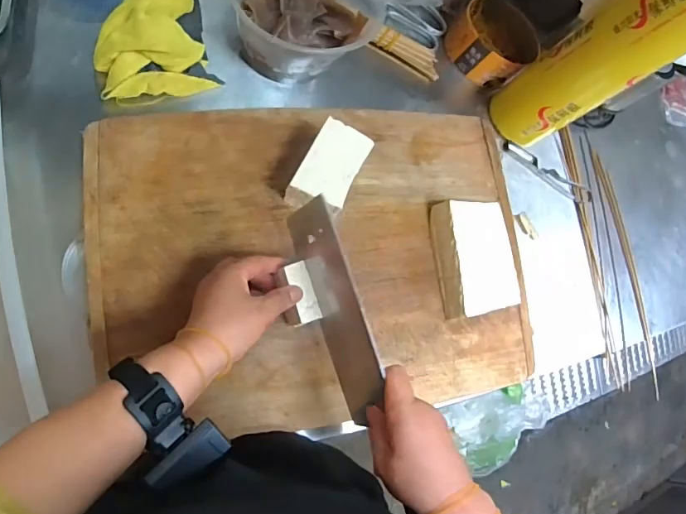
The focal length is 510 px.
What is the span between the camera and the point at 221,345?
364mm

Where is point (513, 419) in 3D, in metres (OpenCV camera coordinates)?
(0.385, 0.358, 1.047)

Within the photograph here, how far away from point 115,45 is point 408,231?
15.15 inches

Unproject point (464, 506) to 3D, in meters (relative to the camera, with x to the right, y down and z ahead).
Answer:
(0.090, 0.181, 0.331)

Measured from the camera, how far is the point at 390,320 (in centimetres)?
53.1

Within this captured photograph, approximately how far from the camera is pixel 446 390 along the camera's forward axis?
21.10 inches

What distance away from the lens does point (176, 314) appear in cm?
46.7

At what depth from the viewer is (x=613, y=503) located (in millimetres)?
1613

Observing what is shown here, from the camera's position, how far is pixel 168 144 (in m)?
0.49

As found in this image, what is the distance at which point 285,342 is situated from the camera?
0.49 meters

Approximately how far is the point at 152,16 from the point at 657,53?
22.03 inches

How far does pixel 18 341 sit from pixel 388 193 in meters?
0.40

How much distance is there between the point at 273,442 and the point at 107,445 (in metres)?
0.19

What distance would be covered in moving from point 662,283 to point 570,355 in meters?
1.00

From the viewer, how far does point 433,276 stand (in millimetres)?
554

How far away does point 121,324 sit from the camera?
1.452ft

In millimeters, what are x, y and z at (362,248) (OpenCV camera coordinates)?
(20, -9, 531)
